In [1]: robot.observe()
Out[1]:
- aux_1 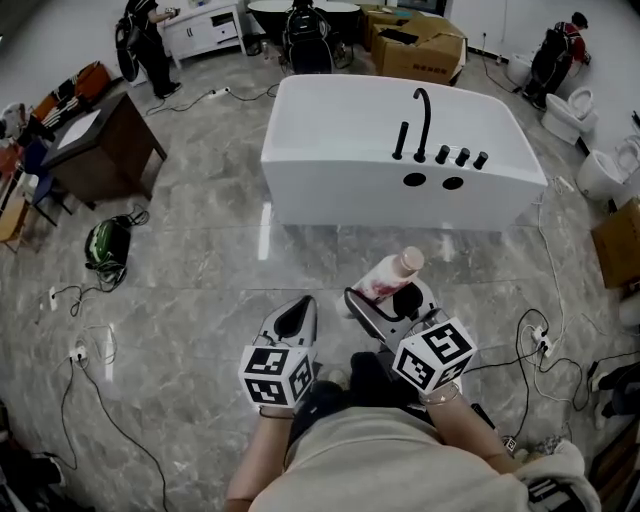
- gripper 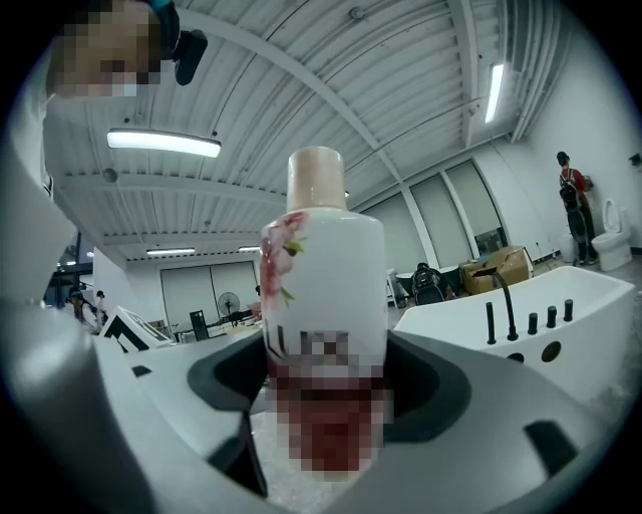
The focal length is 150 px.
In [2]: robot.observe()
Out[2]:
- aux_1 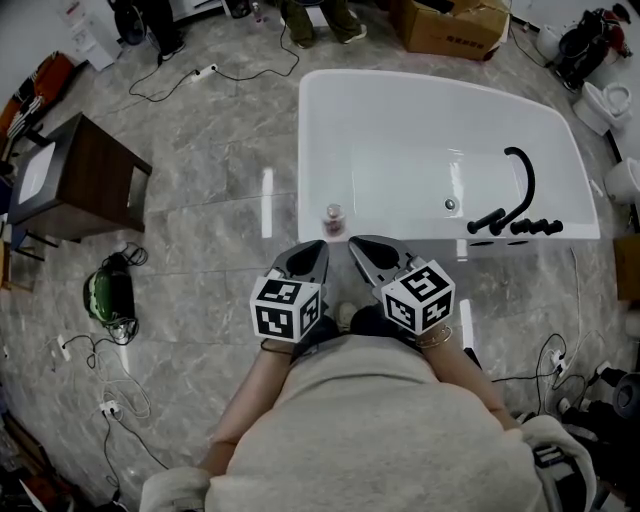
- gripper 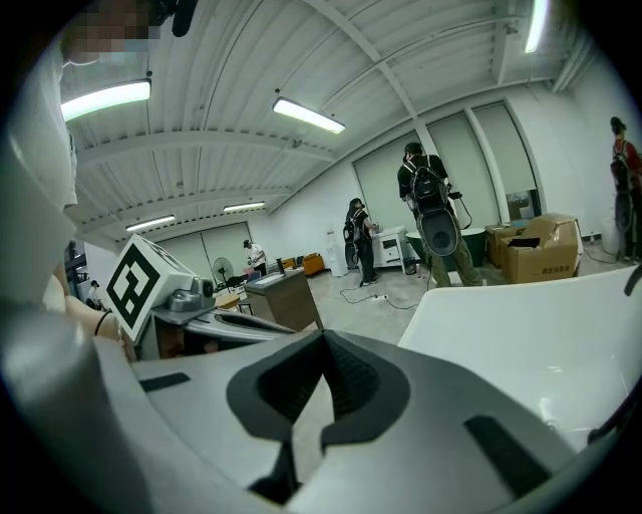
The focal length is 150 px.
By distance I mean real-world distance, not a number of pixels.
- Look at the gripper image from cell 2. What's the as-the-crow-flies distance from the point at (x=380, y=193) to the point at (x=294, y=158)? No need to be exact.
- 7 ft
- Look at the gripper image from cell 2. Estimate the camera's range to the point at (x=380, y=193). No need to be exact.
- 11 ft
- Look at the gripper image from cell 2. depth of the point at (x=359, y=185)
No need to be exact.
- 12 ft
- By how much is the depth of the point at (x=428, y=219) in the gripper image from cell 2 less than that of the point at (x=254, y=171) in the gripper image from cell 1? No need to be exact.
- 3 ft
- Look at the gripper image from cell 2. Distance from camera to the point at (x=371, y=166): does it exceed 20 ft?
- no
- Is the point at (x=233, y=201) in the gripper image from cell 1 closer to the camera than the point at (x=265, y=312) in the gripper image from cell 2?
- no
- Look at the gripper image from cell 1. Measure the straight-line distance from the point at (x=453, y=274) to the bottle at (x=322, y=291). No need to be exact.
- 12 ft
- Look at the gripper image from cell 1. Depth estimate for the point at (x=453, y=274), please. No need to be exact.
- 8 ft
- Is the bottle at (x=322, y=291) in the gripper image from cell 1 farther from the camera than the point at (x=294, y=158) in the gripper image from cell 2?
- no
